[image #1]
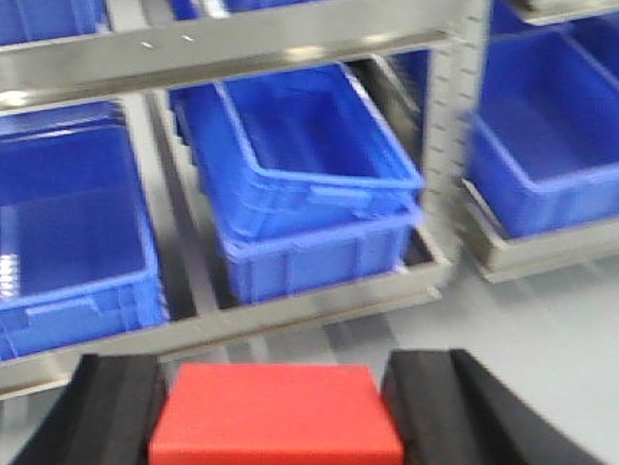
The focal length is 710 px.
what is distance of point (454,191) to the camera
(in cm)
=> 147 centimetres
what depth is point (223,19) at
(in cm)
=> 97 centimetres
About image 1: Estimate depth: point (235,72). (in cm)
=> 103 centimetres
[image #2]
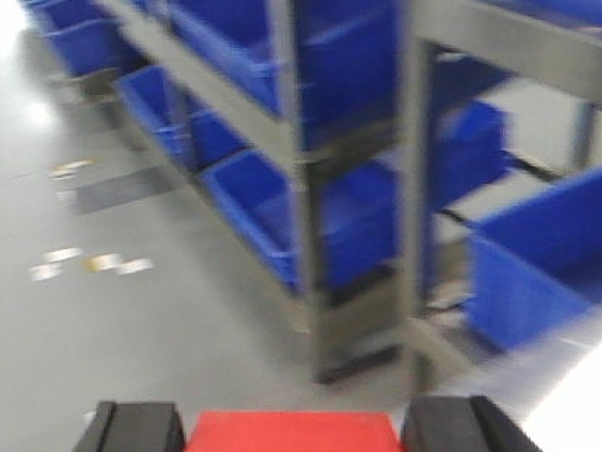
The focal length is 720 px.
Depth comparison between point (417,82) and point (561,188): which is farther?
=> point (561,188)
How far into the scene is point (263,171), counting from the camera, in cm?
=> 186 centimetres
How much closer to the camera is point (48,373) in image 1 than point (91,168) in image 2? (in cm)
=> 113 centimetres
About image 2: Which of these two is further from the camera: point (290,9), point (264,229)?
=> point (264,229)
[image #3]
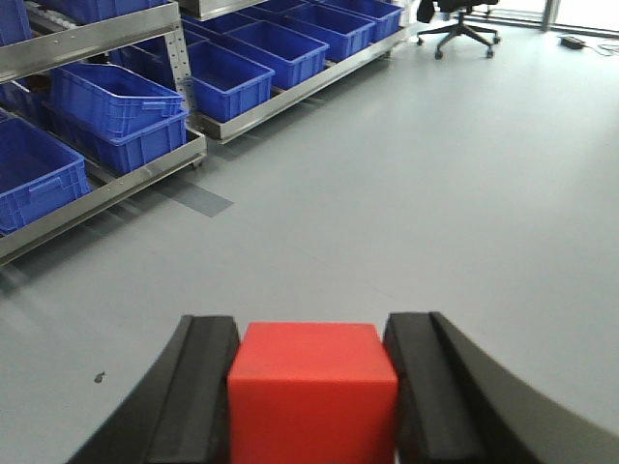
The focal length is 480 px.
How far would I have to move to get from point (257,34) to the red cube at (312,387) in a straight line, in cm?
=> 287 centimetres
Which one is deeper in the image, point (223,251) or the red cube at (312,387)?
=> point (223,251)
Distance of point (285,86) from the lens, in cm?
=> 247 centimetres
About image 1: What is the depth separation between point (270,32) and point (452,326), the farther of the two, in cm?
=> 54 centimetres
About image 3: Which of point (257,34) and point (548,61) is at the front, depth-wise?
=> point (257,34)
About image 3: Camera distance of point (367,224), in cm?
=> 186 centimetres
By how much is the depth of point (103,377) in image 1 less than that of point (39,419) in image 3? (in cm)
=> 112 centimetres
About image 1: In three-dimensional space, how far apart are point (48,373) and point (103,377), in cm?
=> 125 centimetres
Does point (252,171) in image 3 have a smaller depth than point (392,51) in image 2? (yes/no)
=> no
